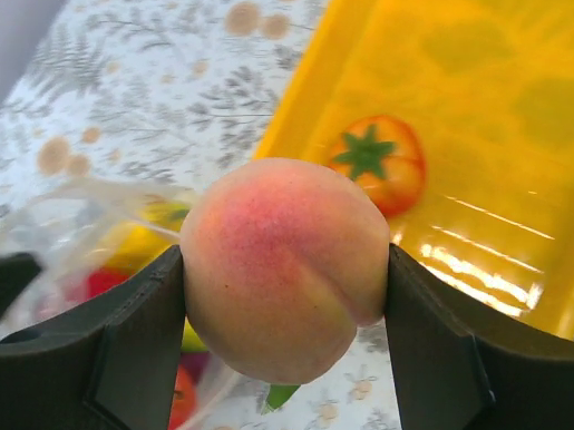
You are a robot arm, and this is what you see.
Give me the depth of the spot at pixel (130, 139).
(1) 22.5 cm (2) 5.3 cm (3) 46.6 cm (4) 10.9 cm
(3) 46.6 cm
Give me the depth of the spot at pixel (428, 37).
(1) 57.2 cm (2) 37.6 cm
(2) 37.6 cm
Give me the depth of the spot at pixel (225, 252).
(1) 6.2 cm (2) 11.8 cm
(2) 11.8 cm
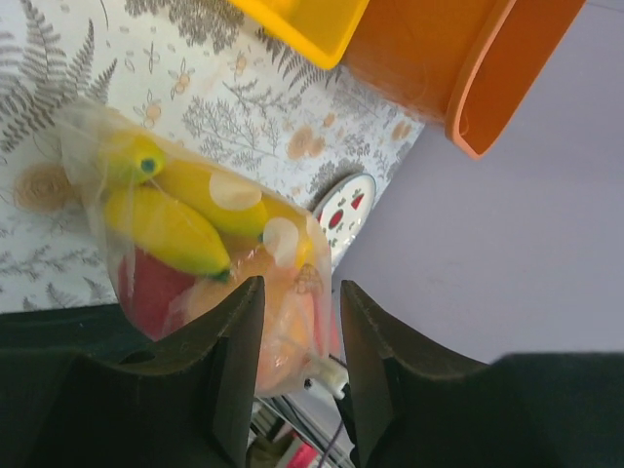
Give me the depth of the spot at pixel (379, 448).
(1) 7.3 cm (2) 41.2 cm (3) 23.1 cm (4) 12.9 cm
(1) 7.3 cm
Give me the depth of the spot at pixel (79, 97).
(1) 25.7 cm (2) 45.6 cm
(1) 25.7 cm
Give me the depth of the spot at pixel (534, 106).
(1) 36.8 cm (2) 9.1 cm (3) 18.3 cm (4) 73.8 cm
(4) 73.8 cm
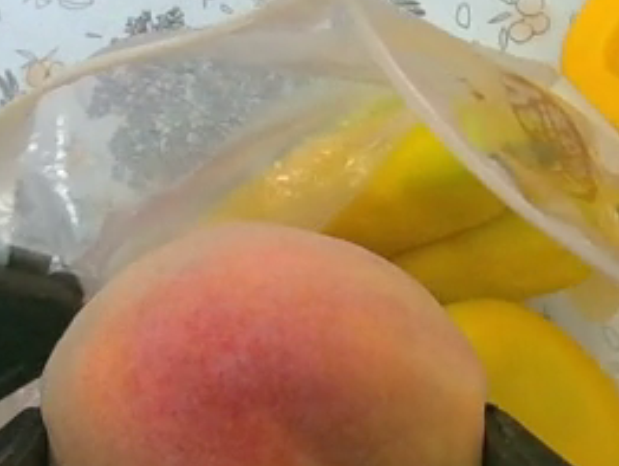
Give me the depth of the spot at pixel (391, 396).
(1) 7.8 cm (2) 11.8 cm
(2) 11.8 cm
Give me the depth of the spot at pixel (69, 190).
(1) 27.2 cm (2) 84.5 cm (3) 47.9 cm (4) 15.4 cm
(4) 15.4 cm
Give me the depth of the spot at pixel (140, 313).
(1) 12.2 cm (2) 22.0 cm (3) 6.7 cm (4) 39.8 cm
(1) 12.2 cm
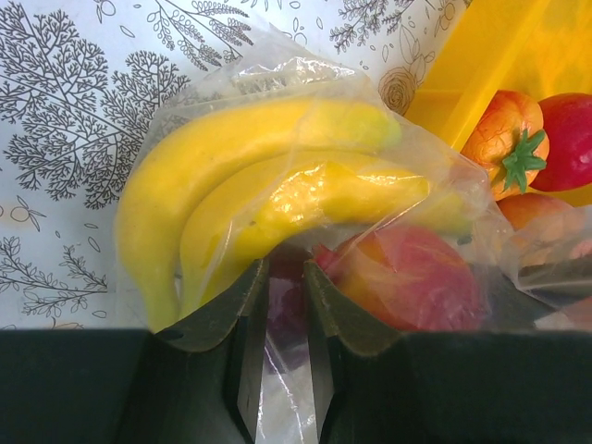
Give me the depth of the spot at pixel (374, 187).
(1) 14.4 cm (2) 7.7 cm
(1) 14.4 cm
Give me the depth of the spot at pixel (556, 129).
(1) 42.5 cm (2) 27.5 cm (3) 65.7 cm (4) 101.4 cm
(2) 27.5 cm
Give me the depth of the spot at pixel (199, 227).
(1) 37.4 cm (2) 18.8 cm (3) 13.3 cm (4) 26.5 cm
(3) 13.3 cm
